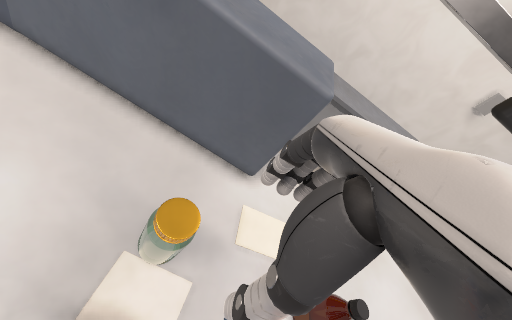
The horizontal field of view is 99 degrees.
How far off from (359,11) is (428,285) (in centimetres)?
298.6

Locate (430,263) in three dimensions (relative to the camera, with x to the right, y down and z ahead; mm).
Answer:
(53, 31, 66)

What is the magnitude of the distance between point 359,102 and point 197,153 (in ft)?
6.497

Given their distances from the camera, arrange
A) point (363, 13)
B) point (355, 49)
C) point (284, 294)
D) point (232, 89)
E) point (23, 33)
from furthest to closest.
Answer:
point (355, 49), point (363, 13), point (23, 33), point (232, 89), point (284, 294)

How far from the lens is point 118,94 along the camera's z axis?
1.675 feet

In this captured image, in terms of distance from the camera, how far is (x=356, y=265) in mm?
98

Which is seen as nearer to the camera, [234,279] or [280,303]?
[280,303]

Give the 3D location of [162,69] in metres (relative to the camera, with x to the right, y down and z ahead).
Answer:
(-0.183, -0.177, 0.427)

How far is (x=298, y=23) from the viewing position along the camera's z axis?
255.3cm

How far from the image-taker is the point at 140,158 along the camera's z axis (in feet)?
1.488

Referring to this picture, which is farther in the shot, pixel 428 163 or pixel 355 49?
pixel 355 49

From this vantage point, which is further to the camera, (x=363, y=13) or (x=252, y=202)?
(x=363, y=13)

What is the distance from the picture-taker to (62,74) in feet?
1.527

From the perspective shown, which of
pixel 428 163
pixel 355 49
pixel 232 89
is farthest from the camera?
pixel 355 49

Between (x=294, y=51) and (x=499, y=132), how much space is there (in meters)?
3.860

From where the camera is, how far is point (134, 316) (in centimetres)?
31.6

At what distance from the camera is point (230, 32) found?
1.152ft

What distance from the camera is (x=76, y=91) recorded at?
1.513 ft

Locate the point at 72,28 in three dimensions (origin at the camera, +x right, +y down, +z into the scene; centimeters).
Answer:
(-35.0, -25.1, 41.8)

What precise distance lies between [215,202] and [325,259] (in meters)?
0.411

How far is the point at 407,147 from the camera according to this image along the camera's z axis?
0.295 ft

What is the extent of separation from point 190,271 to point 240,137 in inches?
11.07

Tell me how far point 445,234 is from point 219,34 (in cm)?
38.8
